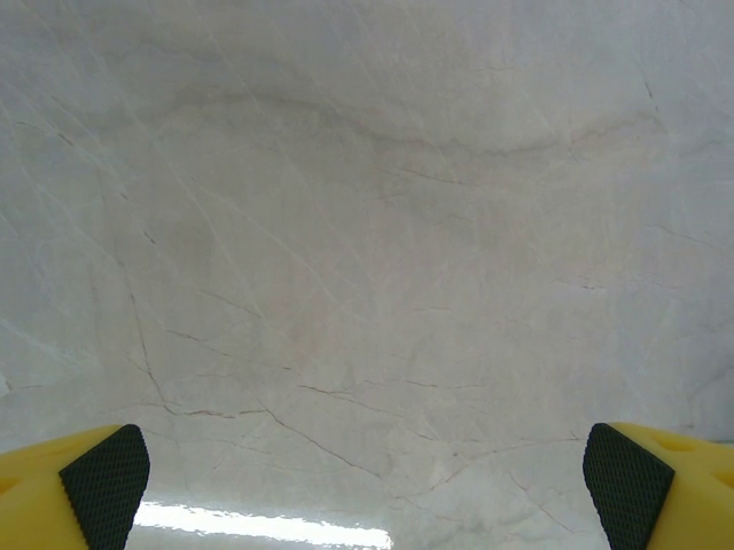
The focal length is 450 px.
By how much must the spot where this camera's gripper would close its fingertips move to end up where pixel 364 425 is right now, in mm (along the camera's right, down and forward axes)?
(1, 27, 95)

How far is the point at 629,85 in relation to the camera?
0.781ft

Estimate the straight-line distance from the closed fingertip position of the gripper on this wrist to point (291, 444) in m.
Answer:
0.092

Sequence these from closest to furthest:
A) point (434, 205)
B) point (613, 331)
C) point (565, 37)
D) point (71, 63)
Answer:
point (71, 63), point (434, 205), point (565, 37), point (613, 331)

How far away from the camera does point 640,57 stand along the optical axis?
0.789ft

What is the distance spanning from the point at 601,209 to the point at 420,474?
163 mm

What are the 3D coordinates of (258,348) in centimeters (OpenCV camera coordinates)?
(-3.8, 2.7, 16.9)

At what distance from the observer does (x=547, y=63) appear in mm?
216

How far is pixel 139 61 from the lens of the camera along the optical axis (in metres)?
0.149

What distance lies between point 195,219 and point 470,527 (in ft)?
0.608

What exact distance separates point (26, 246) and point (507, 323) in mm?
192

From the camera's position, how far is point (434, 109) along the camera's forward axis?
0.193 meters

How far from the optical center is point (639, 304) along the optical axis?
24.9 centimetres

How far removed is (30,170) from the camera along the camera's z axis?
139 mm

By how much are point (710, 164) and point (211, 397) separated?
30.5cm

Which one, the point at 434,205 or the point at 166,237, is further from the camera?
the point at 434,205

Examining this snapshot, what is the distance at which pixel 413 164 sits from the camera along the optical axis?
19.1 cm

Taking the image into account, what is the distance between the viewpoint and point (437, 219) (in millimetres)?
196

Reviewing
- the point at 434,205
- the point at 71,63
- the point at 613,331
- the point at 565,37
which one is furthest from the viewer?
the point at 613,331

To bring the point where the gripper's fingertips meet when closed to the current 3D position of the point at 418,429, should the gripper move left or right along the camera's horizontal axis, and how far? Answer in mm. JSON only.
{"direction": "right", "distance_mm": 24}

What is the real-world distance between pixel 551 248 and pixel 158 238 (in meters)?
0.177

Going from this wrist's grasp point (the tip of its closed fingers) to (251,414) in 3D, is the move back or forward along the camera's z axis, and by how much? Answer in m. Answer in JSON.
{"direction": "forward", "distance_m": 0.077}

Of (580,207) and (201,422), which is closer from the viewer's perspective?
(201,422)

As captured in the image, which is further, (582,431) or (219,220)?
(582,431)

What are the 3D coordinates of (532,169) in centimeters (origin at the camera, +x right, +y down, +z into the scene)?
(8.3, -5.2, 21.5)

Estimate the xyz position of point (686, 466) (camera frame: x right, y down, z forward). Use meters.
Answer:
(0.050, 0.029, 0.068)

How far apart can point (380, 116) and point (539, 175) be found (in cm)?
8.7
